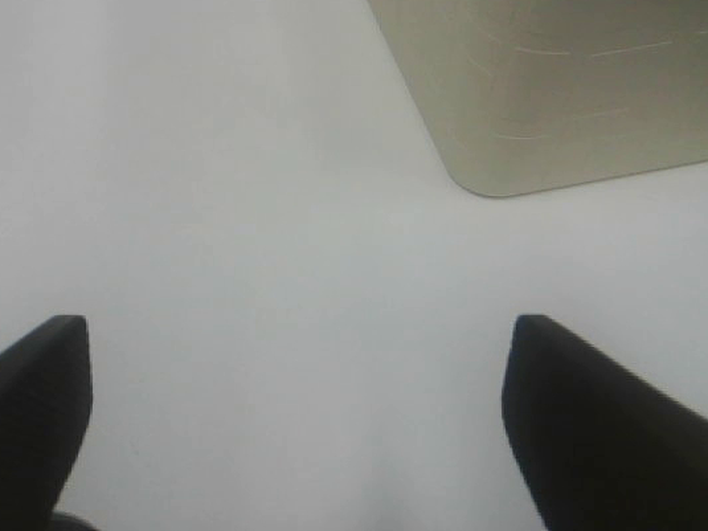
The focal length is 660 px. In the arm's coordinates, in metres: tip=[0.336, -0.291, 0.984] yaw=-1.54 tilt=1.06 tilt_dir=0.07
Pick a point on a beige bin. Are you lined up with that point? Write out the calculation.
Beige bin: pixel (536, 54)
Spot straight below the gripper: below the image
Gap right in the image: about 0.120 m
Gap up in the image: about 0.216 m
Image right, in the arm's axes = (cos(yaw), sin(yaw)) = (cos(-1.54), sin(-1.54)) = (0.031, -1.000)
Image up, in the arm's axes = (-sin(yaw), cos(yaw)) = (1.000, 0.031)
Move = gap right * image right + gap up * image up = 0.120 * (0.031, -1.000) + 0.216 * (1.000, 0.031) = (0.220, -0.113) m
New position = tip + move = (0.336, -0.291) + (0.220, -0.113) = (0.556, -0.404) m
Length of the move = sqrt(0.220^2 + (-0.113)^2) = 0.247 m
Lined up (within 0.02 m)? 0.247 >= 0.02, so no
